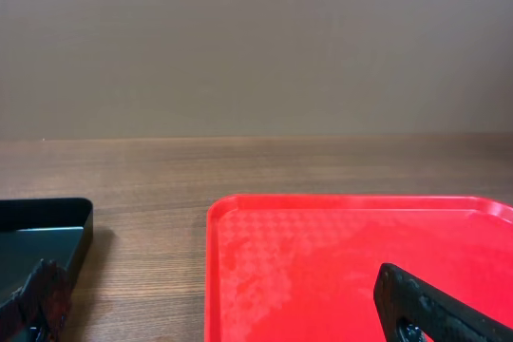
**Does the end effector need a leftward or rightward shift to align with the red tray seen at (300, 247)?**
Right, no doubt.

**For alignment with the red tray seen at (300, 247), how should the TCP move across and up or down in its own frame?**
You'd move 9.0cm to the right and 15.8cm down.

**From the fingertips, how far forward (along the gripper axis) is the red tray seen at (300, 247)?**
20.6cm in the pointing direction.

